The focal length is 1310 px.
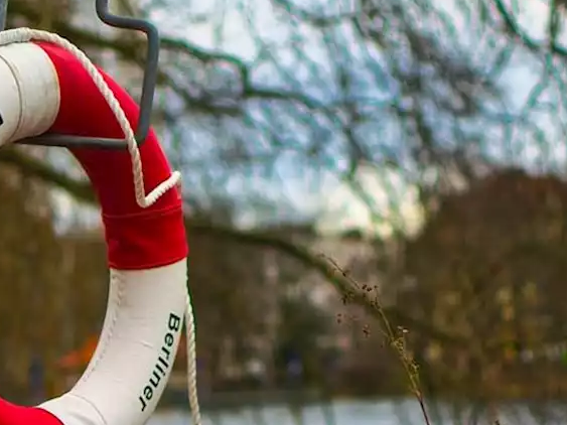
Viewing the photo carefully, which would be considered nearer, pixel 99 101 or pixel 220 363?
pixel 99 101

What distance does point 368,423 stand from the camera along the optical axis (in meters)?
22.1

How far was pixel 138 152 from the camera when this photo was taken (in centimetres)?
254

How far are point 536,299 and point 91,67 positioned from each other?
5225 mm

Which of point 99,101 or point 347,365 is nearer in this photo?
point 99,101

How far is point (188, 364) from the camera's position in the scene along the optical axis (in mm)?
2664

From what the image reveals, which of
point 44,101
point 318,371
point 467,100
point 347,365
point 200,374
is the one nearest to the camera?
point 44,101

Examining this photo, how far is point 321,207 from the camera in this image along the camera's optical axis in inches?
311

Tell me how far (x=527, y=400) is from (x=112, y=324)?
4.03 metres

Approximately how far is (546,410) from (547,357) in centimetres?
67

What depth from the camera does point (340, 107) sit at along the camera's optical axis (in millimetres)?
6926

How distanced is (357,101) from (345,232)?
43.8 inches

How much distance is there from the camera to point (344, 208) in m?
7.55

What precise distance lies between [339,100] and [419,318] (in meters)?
1.39

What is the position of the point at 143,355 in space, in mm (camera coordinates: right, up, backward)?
(-278, -283, -2589)

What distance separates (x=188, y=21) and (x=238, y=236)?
131 cm

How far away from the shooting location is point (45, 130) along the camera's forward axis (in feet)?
8.18

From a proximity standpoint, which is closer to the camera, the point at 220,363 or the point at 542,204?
the point at 542,204

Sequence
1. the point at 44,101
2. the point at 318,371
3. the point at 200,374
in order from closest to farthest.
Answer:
the point at 44,101
the point at 200,374
the point at 318,371

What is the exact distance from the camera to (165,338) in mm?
2643

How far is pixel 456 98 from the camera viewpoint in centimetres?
640

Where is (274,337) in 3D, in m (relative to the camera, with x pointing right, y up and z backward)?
(-0.06, -0.89, -9.25)

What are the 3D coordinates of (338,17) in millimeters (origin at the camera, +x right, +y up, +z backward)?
(277, 978, -6624)
